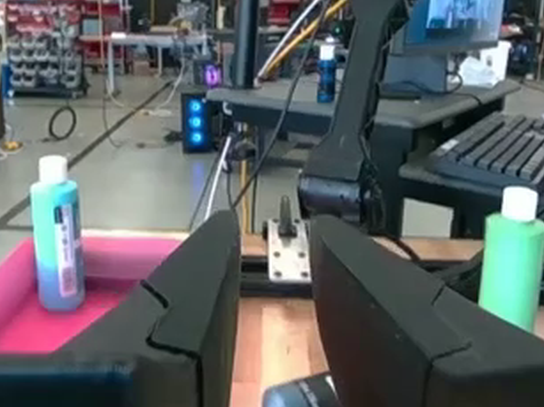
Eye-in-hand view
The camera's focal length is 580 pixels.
(1) How long is the blue white-capped bottle physically?
Solution: Maybe 16.5 centimetres.
(2) Would the blue white-capped bottle make it through a 2 centimetres-wide passage?
Solution: nope
